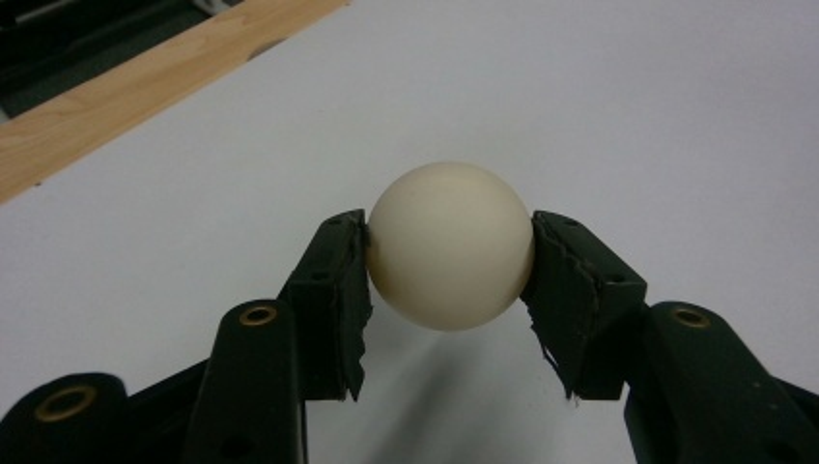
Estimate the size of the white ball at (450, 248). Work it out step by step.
Real span ≈ 3.3 cm
Edges: (450, 163), (450, 329)
Span in pixels = 329 - 163 = 166 px
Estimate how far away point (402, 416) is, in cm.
12.9
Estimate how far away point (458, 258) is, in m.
0.072
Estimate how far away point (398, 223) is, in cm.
7.6
